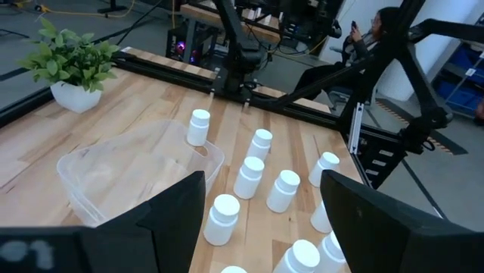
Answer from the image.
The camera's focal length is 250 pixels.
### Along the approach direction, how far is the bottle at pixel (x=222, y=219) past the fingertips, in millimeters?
Approximately 168 millimeters

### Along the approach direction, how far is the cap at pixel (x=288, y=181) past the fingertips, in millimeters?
Approximately 257 millimeters

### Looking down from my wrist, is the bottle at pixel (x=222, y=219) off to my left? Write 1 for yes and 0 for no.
1

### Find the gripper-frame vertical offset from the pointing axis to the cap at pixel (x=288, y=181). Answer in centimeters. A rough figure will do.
15 centimeters down

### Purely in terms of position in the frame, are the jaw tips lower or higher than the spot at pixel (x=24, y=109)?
Lower

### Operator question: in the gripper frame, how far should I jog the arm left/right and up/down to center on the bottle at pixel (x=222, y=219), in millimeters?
38 millimeters left and 152 millimeters down

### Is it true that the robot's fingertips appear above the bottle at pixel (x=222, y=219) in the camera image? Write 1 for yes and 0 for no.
1

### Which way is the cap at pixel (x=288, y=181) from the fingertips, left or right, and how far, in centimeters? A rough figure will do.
6 centimeters right

